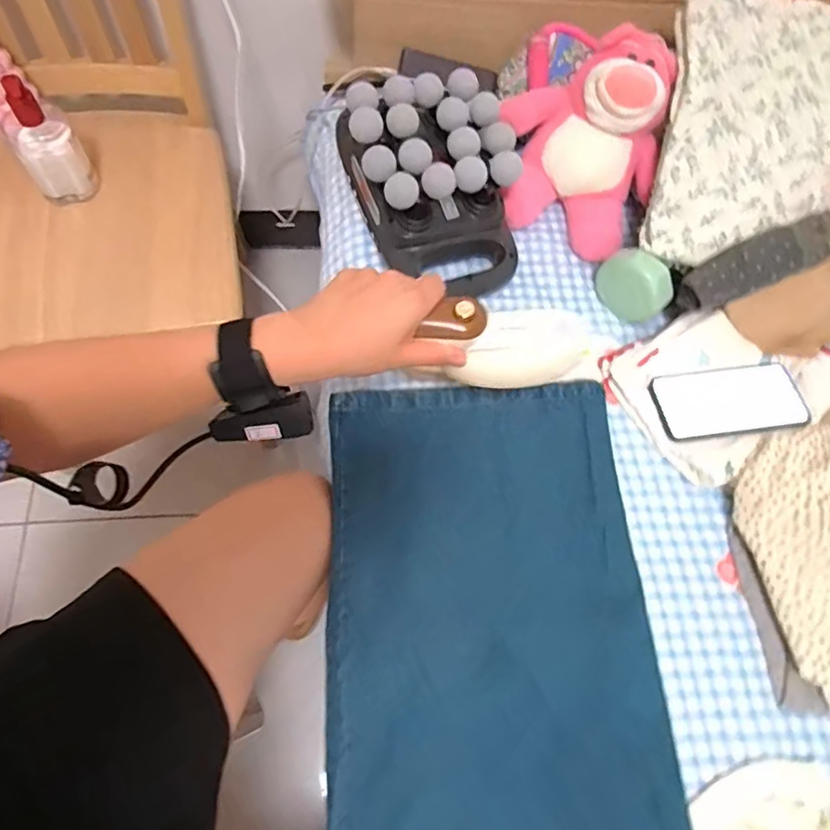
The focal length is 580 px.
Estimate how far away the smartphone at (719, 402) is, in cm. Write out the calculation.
Edge pixels: (656, 411), (800, 393)
True span across the line of sight ≈ 16.0 cm
Span in pixels = √((800 − 656)² + (411 − 393)²) = 145 px
Distance = focal length × true span ÷ span in pixels = 580 × 16.0 ÷ 145 = 64.0 cm
